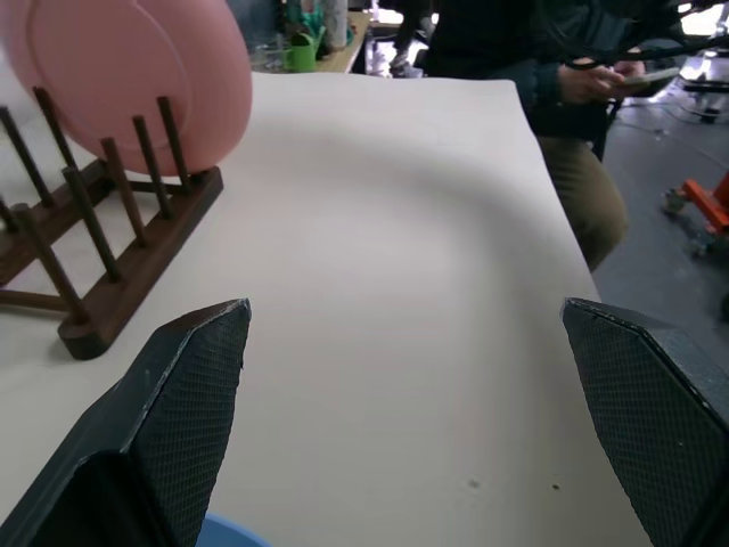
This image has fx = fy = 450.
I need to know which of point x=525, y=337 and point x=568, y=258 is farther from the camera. point x=568, y=258
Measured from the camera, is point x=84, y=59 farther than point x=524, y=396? yep
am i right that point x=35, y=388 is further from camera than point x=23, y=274 nope
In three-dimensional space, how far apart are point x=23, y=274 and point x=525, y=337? 35 centimetres
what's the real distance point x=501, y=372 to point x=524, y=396 2 centimetres
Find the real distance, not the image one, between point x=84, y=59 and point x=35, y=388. 24 centimetres
